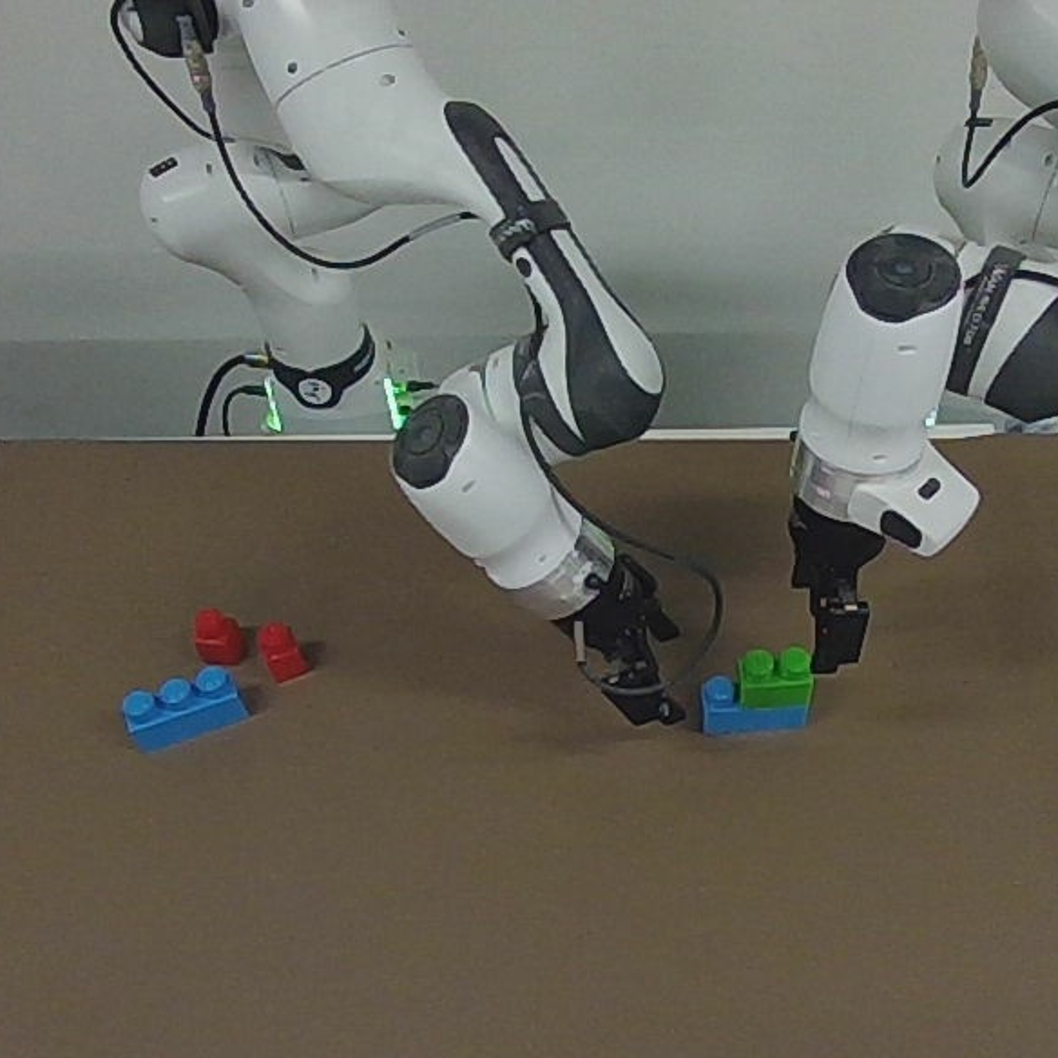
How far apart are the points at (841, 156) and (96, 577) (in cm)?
119.4
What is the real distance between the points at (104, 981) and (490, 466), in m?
0.52
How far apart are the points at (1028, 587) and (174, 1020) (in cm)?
86.5
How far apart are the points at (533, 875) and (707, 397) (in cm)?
128.7
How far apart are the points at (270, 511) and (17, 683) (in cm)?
29.1
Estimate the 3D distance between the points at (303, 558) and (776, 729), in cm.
51.4
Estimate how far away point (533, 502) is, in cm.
78.7
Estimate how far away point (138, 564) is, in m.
1.13
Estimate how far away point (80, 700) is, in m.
1.03
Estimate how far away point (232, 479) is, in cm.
119.9
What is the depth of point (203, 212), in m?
1.07
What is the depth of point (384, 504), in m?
1.18
